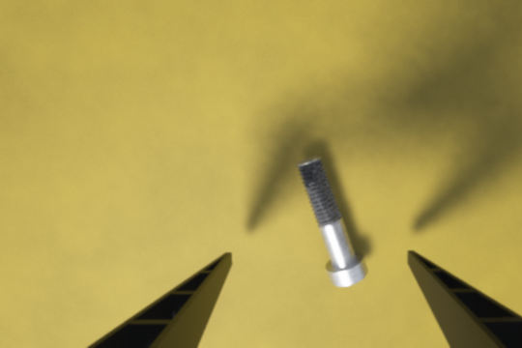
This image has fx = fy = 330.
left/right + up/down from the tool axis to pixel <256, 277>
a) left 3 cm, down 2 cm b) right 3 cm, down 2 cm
a) left 3 cm, down 2 cm
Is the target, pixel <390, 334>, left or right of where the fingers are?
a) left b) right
b) right
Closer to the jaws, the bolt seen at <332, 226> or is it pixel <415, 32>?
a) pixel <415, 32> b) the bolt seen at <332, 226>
b) the bolt seen at <332, 226>
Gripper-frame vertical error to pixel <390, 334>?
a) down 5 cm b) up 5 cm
a) down 5 cm
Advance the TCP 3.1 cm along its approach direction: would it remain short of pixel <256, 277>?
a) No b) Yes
a) No
